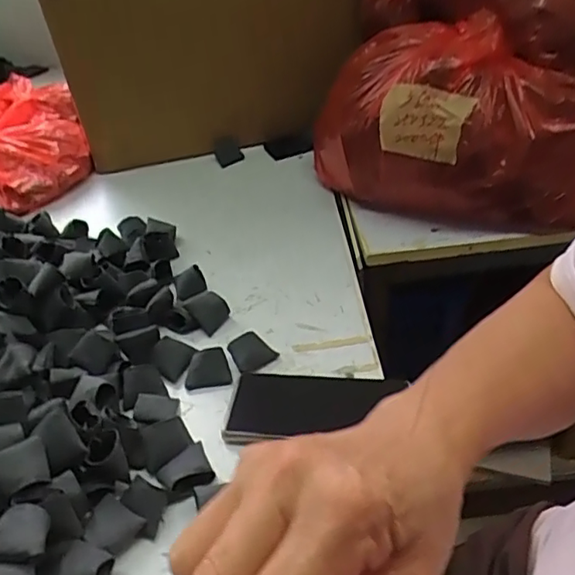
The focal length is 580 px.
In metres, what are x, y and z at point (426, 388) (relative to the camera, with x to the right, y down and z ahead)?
(0.064, 0.046, 0.265)

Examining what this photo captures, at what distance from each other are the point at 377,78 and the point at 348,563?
0.612 meters

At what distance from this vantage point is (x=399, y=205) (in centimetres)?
71.8

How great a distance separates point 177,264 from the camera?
28.45 inches

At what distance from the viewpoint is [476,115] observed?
24.47 inches

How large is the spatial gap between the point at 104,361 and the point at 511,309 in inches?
15.60

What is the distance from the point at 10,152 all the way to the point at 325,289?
547 millimetres

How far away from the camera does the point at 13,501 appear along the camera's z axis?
414 mm

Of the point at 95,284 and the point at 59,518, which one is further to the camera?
the point at 95,284

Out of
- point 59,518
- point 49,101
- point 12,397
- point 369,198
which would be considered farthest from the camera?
point 49,101

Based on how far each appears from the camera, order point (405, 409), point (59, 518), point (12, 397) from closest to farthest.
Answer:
point (405, 409) → point (59, 518) → point (12, 397)

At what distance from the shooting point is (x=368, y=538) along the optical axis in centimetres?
16.9

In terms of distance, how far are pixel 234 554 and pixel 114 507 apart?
0.313 metres

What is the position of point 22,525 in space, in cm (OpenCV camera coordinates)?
(-17.9, 16.0, 39.6)

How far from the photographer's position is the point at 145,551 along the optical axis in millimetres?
435

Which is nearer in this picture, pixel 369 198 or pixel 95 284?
pixel 95 284

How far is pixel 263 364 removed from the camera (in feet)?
1.863

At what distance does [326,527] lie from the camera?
0.168 metres

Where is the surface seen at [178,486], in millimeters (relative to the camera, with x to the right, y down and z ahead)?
(-86, 158, 460)

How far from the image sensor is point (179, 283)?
660 mm

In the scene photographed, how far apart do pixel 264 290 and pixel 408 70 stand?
0.965ft

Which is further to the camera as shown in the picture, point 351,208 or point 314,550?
point 351,208

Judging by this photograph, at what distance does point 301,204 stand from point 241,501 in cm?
68.3
